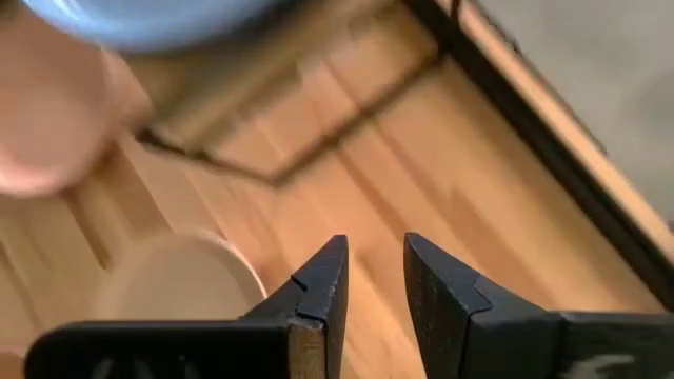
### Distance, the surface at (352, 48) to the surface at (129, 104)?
roughly 10 in

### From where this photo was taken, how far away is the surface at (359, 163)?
roughly 13 in

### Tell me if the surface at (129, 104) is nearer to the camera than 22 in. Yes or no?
yes

